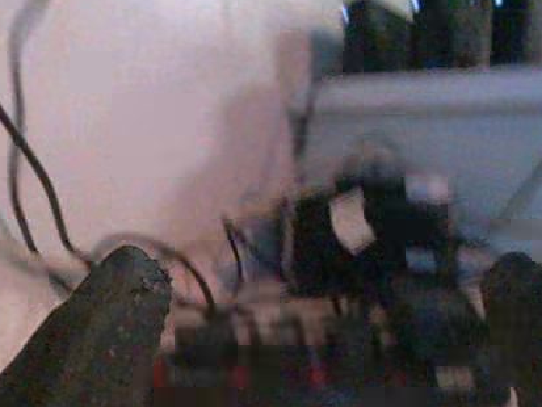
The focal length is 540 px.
Give an estimate of the distance between point (387, 391) and point (189, 389). (Unit: centimetres) A rough figure will do. -> around 12 cm
Is point (328, 138) nearer the camera than point (79, 96) is? Write 1 for yes and 0 for no. -> 0
Distance of point (438, 401) relative to point (328, 138) in centimetres? A rough figure will do. -> around 40 cm
Point (411, 257) farther than point (387, 391) by in centimetres? A rough figure will do. -> around 18 cm
For this photo, is point (284, 244) or point (438, 401) closer to the camera? -> point (438, 401)
Tell me how far it is between point (79, 96) and point (284, 244). (Unit: centimetres) A rough figure will do. -> around 27 cm
